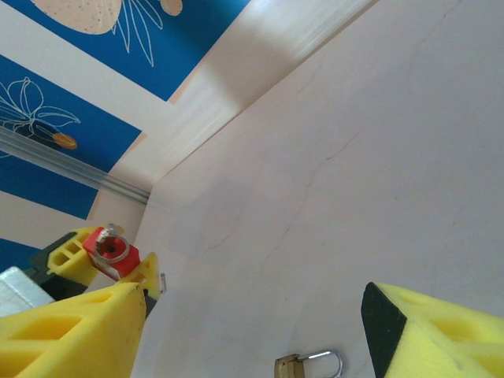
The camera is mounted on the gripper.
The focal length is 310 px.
### If the red padlock near [113, 255] is struck on the side facing toward the brass padlock near [289, 366], which way does it get knocked from the camera's view, right or left?
left

### After mirroring the image left-to-right, which would appear higher, the red padlock near [113, 255] or the brass padlock near [289, 366]?
the red padlock

### In a left-right mirrored copy of the photo, which side of the red padlock near [113, 255] is the brass padlock near [289, 366] on, right or left?
left

